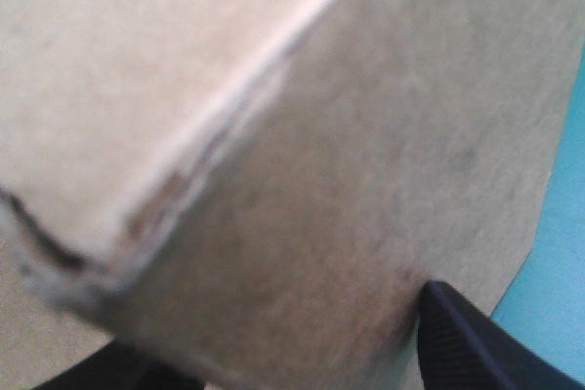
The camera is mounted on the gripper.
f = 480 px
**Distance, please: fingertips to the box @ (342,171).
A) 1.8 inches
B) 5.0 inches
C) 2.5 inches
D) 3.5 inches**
C

